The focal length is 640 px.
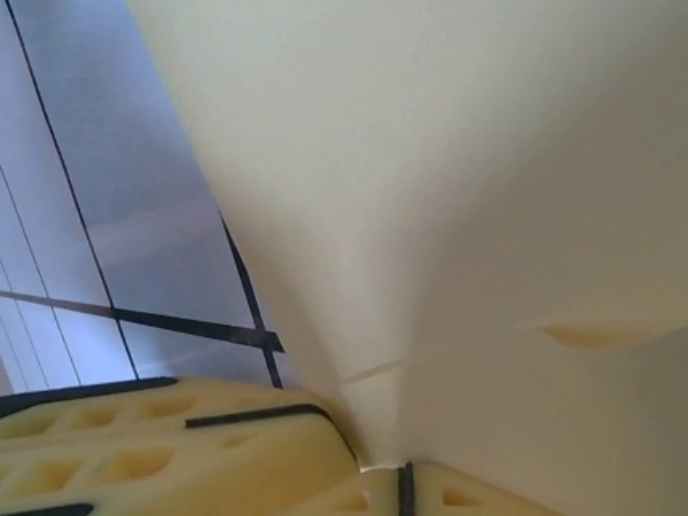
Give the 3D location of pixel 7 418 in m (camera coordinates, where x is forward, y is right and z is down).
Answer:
(0.118, -0.060, 0.029)

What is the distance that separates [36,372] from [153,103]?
32.7cm

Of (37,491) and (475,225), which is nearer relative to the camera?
(475,225)

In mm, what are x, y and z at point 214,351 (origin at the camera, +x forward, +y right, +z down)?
(145, -29, 21)

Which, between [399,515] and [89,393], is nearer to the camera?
[399,515]

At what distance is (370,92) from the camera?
7.5 centimetres

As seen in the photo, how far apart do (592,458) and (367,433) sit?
0.04m

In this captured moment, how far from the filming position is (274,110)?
9.4 centimetres

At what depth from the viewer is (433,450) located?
0.09m

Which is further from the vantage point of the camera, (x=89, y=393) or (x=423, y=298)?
(x=89, y=393)

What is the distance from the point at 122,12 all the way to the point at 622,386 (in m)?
0.11

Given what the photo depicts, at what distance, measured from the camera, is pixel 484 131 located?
2.48 inches

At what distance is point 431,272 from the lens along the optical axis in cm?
7.6

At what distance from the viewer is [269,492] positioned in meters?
0.09

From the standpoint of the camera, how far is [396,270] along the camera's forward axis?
0.08m

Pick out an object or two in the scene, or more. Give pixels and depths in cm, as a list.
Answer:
- paper (524,150): 6.0 cm

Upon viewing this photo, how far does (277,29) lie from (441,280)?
0.04 metres

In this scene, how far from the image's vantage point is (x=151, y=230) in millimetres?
153
